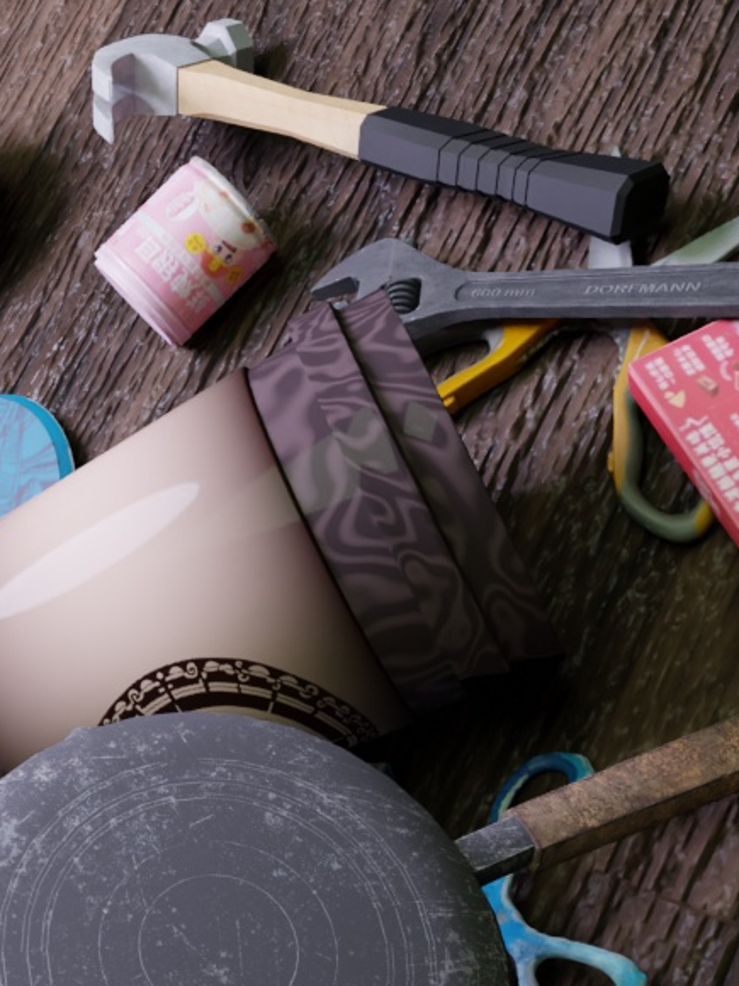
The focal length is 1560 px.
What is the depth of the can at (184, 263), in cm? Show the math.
Edge pixels: (242, 194), (131, 307)
Physical size across the line of sight ≈ 8.4 cm
Size in pixels = √((242 - 131)² + (307 - 194)²) = 158 px
Distance = focal length × physical size / size in pixels = 1560 × 8.4 / 158 = 82.9 cm
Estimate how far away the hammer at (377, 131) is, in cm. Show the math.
Edge pixels: (91, 66), (668, 182)
Physical size across the line of sight ≈ 29.4 cm
Size in pixels = √((668 - 91)² + (182 - 66)²) = 589 px
Distance = focal length × physical size / size in pixels = 1560 × 29.4 / 589 = 77.9 cm
